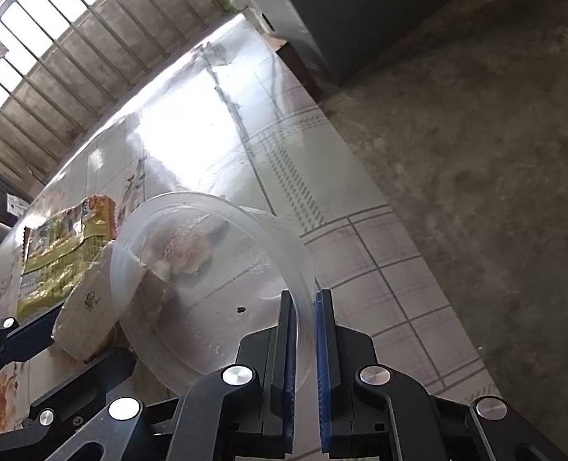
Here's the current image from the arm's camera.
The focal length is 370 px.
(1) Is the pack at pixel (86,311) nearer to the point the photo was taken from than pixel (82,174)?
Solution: Yes.
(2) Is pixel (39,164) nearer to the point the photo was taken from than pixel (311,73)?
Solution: No.
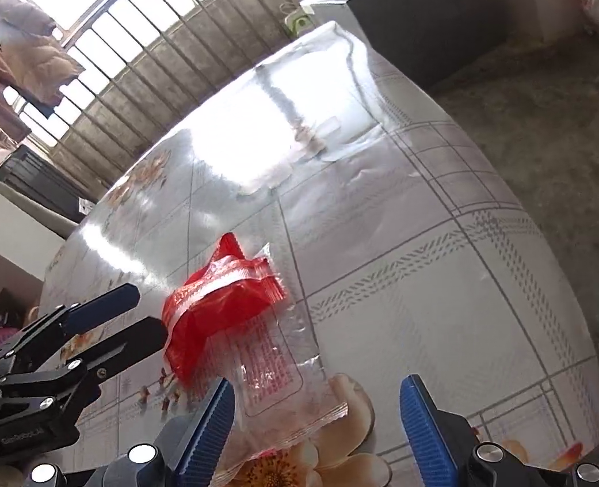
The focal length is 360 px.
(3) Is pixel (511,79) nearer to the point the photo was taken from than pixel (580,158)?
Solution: No.
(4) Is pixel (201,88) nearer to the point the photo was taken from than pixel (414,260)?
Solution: No.
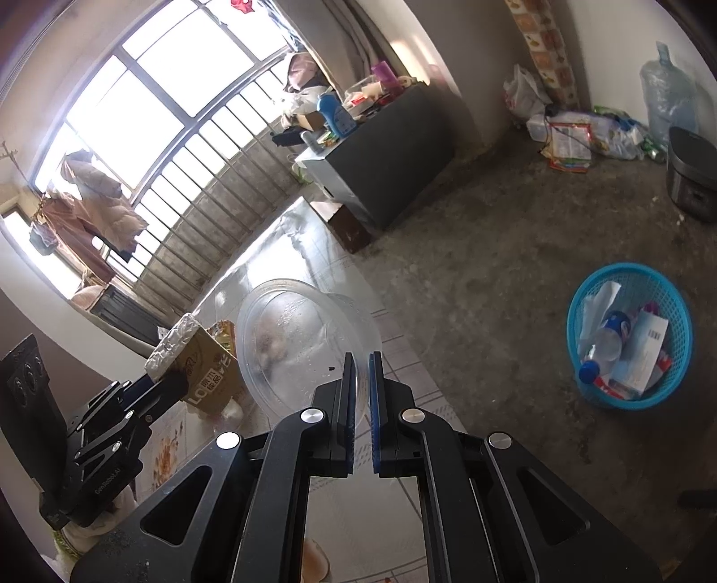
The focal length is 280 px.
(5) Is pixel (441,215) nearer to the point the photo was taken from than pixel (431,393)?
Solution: No.
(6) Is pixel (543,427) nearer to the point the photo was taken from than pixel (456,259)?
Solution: Yes.
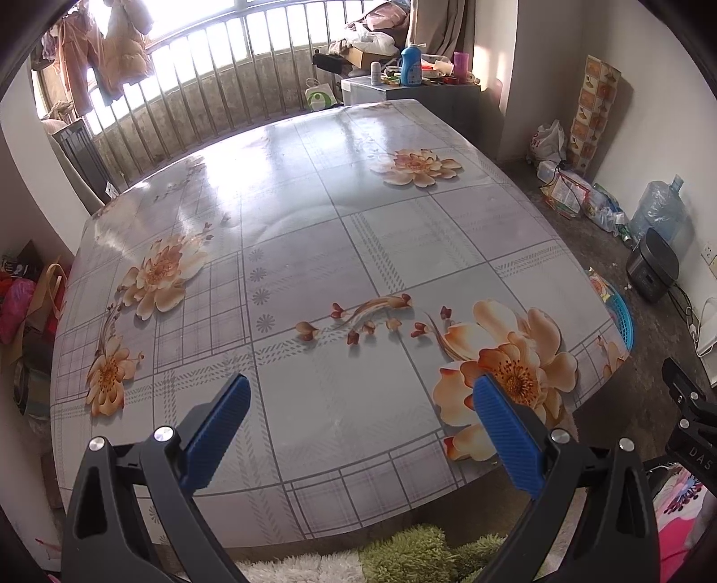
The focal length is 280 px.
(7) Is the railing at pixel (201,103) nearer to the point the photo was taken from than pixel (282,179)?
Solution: No.
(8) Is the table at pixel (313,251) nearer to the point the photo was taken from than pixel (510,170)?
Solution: Yes.
